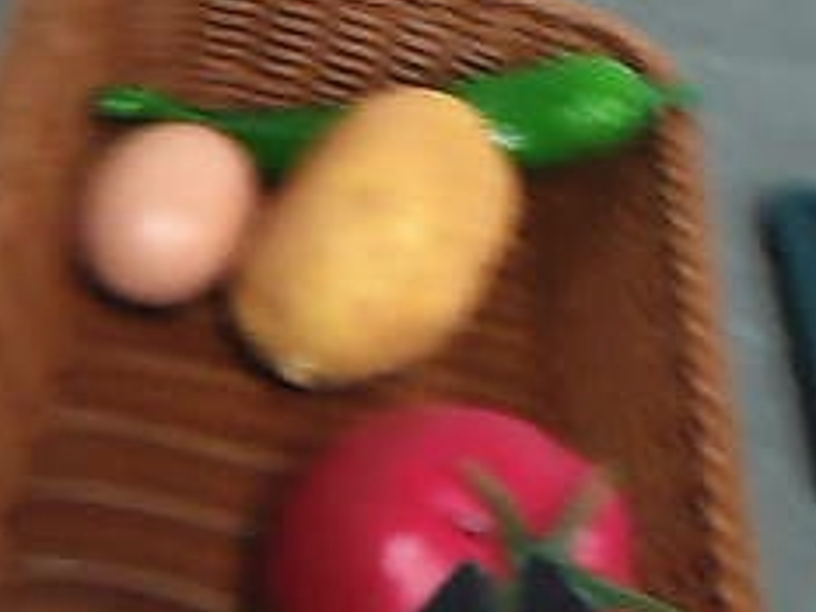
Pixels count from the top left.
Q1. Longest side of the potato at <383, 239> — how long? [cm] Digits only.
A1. 8.8

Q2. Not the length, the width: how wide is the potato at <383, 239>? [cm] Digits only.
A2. 5.7

